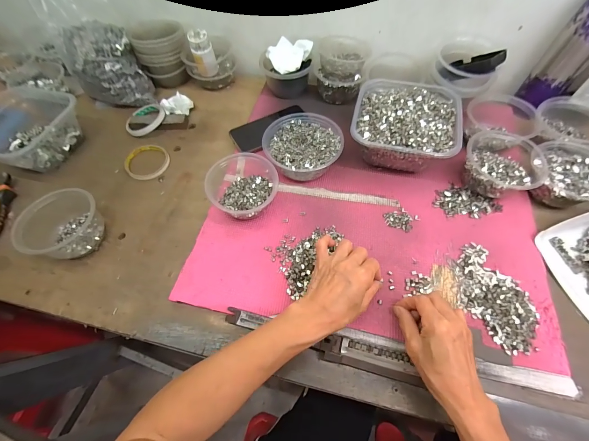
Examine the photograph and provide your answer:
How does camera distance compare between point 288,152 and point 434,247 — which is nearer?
point 434,247

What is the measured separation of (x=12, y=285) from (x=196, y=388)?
0.373 metres

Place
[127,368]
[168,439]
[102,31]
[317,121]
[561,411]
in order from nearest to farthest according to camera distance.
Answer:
[168,439] < [561,411] < [317,121] < [102,31] < [127,368]

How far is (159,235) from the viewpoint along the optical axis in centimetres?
46.9

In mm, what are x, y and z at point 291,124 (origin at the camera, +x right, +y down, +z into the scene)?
(-5, -175, 506)

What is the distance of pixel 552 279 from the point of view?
1.313 feet

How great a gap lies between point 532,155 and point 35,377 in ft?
3.633

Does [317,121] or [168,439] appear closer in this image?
[168,439]

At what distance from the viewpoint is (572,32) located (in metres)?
0.452

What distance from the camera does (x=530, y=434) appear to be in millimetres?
315

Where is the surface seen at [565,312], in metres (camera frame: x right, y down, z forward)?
(0.372, 0.126, 0.379)

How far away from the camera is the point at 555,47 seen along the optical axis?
1.583 ft

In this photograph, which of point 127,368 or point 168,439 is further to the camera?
point 127,368

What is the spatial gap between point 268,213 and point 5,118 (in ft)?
2.035

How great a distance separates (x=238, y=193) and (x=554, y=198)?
1.657ft

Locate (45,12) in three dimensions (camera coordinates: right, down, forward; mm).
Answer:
(-450, -377, 500)

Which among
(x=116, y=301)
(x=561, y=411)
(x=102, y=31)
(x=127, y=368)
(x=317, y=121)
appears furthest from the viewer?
(x=127, y=368)

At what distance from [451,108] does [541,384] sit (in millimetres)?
416

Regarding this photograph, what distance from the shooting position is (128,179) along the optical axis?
20.72 inches

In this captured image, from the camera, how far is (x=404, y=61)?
568mm

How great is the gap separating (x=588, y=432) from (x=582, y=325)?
12.9 centimetres

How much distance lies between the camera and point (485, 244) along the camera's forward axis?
42.5 cm

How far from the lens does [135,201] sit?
498 millimetres
